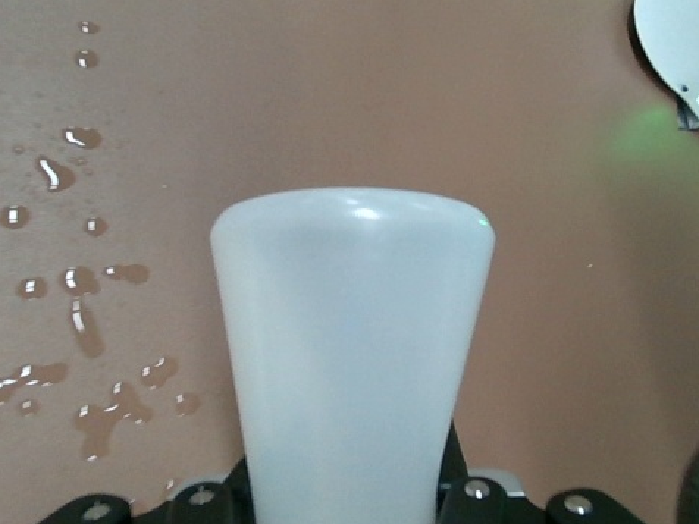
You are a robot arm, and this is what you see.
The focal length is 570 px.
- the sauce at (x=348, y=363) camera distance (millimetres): 116
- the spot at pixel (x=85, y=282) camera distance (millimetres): 303
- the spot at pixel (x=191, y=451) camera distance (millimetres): 304
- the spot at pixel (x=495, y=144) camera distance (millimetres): 435
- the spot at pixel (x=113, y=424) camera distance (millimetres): 293
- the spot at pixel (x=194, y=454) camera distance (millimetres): 304
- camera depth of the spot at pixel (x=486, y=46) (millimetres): 457
